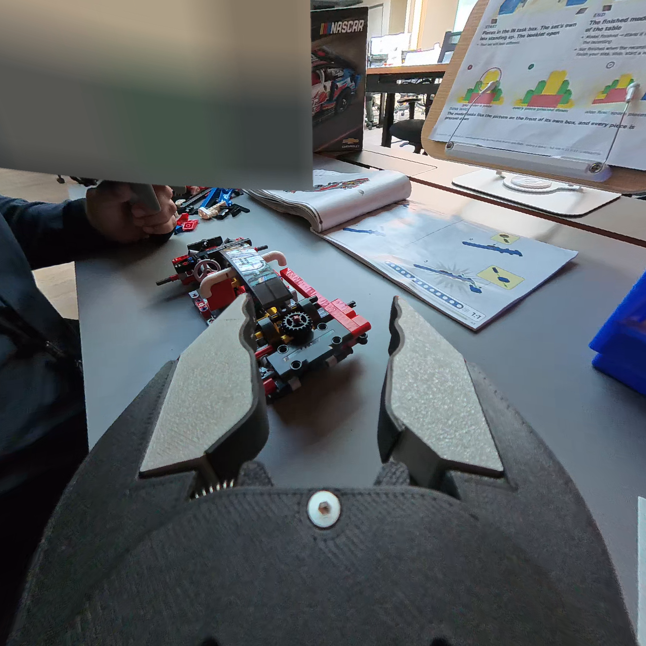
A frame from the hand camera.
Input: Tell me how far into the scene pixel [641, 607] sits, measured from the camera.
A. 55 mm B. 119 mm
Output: B. 119 mm
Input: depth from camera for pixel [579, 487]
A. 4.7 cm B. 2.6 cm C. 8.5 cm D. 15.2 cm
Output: D. 15.2 cm
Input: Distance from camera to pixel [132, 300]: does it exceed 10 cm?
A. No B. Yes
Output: B. Yes
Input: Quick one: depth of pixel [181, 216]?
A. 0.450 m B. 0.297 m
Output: A. 0.450 m
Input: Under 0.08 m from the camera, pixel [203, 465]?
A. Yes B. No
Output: A. Yes
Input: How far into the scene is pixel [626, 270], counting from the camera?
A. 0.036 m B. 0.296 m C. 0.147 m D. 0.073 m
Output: B. 0.296 m
